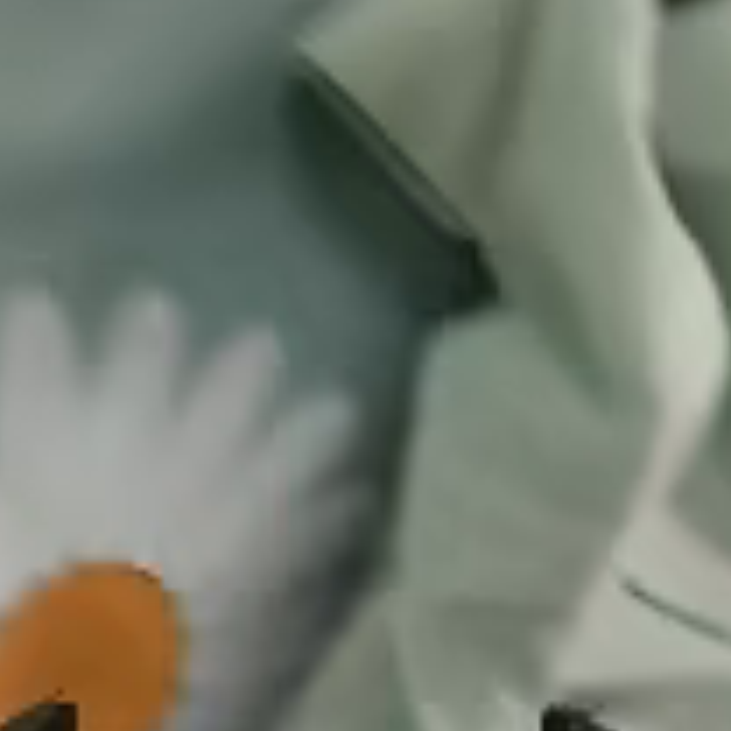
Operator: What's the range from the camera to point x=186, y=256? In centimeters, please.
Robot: roughly 24.7 cm
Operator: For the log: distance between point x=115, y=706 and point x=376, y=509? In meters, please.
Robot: roughly 0.057 m
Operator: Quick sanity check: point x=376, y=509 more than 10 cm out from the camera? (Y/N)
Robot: Y
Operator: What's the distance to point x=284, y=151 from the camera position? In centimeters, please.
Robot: roughly 25.6 cm
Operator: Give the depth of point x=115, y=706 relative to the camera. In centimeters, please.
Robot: roughly 25.4 cm
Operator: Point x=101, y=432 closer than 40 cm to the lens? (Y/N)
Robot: Y
